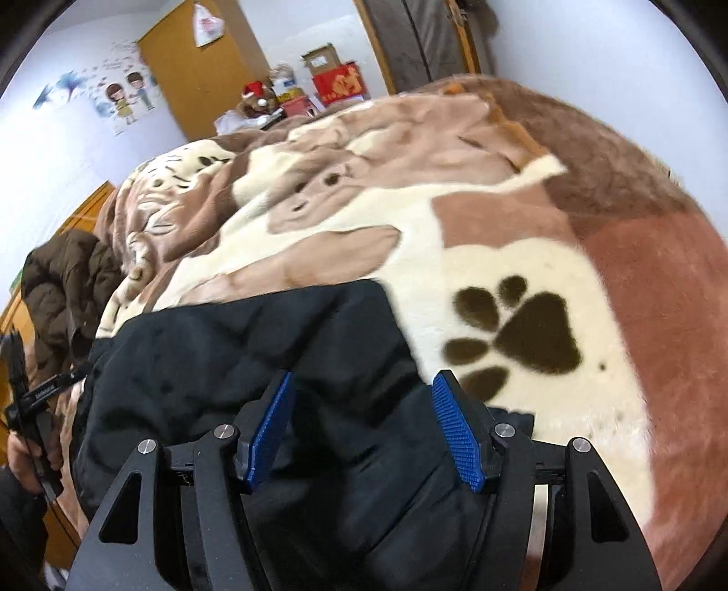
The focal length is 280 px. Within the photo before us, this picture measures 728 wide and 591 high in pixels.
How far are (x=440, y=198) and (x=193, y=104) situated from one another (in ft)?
8.109

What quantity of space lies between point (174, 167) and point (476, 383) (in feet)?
2.869

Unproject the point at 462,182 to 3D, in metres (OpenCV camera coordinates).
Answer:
(0.140, -0.171, 0.344)

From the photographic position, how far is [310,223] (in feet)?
1.384

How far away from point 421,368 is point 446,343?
29mm

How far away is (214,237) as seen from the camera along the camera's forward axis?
0.537m

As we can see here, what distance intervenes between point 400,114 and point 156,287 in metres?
0.679

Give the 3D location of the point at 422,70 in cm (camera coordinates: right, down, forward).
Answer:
(58.7, -231.1, 198.1)

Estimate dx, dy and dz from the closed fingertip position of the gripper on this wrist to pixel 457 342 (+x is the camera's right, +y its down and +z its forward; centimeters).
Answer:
(7.8, -0.6, 9.2)

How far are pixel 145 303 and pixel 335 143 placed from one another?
1.818ft

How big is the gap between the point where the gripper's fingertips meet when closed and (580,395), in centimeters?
15.4

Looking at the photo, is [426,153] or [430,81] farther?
[430,81]

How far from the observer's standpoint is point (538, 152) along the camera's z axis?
0.298 metres

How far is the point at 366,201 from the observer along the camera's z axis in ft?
1.292

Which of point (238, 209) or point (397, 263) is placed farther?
point (238, 209)

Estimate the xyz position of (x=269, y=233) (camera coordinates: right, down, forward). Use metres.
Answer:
(-0.168, -0.130, 0.478)

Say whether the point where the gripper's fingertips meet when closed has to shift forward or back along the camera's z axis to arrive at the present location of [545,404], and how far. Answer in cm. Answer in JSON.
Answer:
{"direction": "forward", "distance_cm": 2.7}

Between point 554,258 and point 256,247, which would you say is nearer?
point 554,258

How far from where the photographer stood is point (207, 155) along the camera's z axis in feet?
2.216

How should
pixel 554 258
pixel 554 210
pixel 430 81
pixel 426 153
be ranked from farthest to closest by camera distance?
pixel 430 81 → pixel 426 153 → pixel 554 210 → pixel 554 258

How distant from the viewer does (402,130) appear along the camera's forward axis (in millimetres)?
495

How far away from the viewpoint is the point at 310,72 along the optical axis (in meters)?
1.801

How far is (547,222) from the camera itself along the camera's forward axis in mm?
231

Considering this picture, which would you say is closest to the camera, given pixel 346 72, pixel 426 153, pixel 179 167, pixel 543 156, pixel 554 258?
pixel 554 258

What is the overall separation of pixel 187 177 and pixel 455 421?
84.4 centimetres

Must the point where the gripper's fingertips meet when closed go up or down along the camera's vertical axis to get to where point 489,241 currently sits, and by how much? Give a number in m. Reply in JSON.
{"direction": "up", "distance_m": 0.102}

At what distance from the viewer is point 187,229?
55.3 cm
